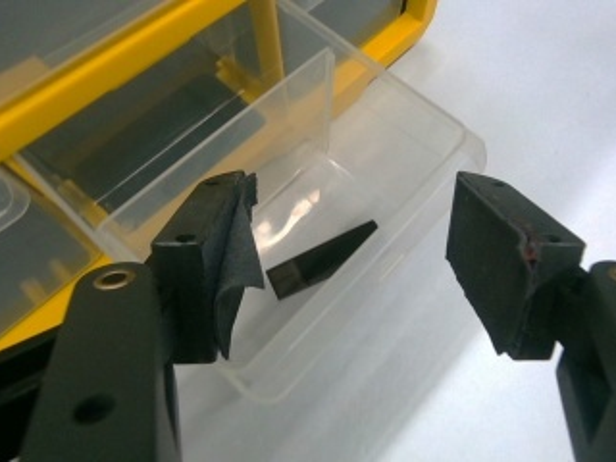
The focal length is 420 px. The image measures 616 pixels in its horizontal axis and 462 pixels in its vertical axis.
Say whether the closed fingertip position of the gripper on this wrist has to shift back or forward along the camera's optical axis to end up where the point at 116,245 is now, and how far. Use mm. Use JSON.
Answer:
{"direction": "forward", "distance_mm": 32}

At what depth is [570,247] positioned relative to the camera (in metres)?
0.075

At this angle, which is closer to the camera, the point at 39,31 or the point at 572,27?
the point at 39,31

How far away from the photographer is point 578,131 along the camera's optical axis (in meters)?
0.269

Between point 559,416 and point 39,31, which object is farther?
point 559,416

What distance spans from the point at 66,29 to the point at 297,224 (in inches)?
5.73

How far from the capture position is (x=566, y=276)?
0.255 feet

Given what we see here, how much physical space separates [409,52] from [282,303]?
8.14 inches

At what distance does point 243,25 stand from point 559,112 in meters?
0.215

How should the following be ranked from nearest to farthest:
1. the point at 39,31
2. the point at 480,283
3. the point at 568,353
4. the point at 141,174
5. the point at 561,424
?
the point at 568,353 < the point at 480,283 < the point at 39,31 < the point at 561,424 < the point at 141,174

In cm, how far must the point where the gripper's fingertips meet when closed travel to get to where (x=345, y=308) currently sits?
3.4

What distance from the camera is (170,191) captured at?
0.154 m

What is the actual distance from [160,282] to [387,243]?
2.87 inches

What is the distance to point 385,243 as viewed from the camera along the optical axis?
131 mm

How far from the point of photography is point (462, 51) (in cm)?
30.3

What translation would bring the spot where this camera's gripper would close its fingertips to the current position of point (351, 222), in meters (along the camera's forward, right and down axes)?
(0.139, 0.016, -0.001)

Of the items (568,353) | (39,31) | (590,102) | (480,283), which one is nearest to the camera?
(568,353)

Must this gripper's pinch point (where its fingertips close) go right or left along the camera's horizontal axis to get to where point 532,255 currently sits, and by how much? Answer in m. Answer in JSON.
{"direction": "right", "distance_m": 0.033}

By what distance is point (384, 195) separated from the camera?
24.5 cm

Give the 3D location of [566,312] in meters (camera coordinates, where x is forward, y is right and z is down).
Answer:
(0.077, 0.050, 0.016)

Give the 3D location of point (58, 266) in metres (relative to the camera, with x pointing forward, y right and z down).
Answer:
(0.197, -0.114, 0.016)

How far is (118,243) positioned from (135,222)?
0.011 m

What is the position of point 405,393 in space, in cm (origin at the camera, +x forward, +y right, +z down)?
(20.6, 4.9, 8.1)

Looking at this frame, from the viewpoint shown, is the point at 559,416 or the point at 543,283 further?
the point at 559,416

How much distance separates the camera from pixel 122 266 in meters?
0.080

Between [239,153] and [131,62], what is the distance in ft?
0.165

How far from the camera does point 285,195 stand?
255mm
